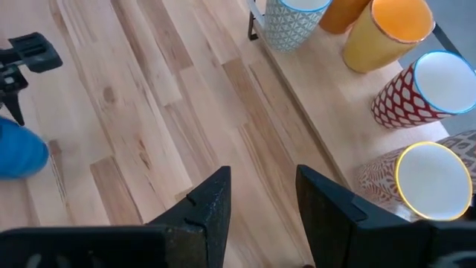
Comparing the blue mug at (24, 149) with the yellow-rimmed white mug at (413, 182), the object closer to the gripper's fingertips is the yellow-rimmed white mug.
Sideways direction for the red-patterned mug at (428, 94) to reach alignment with the gripper, in image terms: left.
In image terms, the vertical direction the red-patterned mug at (428, 94) must move to reach the yellow-rimmed white mug at (413, 182) is down.
